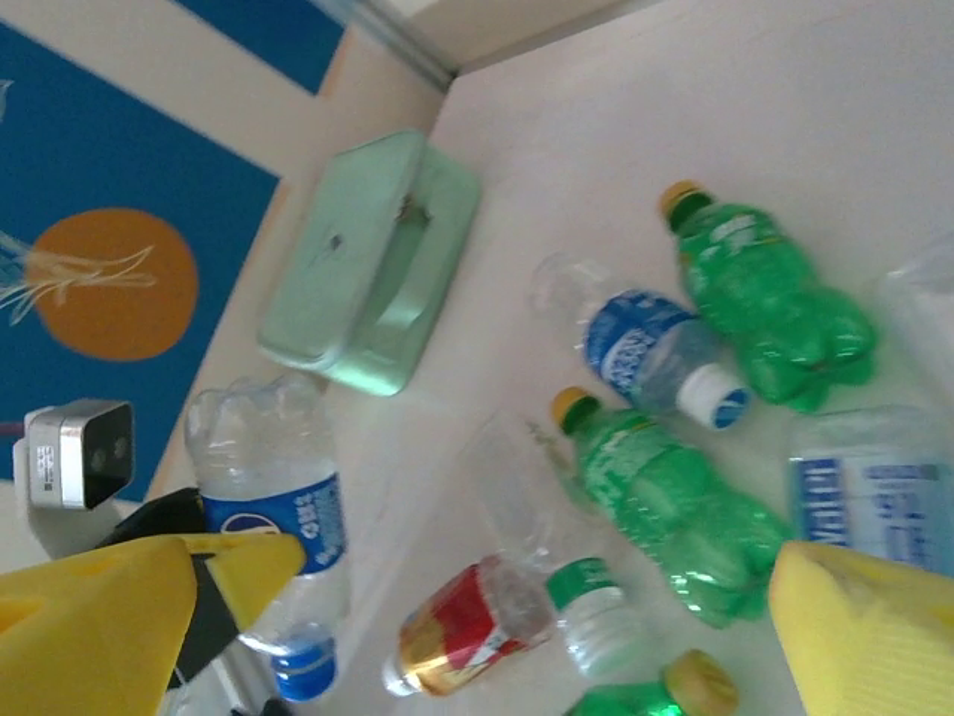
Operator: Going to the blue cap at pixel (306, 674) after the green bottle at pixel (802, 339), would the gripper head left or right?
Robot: left
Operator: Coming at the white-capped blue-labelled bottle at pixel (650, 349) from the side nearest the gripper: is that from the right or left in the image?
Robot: left
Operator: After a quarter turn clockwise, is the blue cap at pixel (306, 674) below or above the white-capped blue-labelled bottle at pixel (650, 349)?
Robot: above
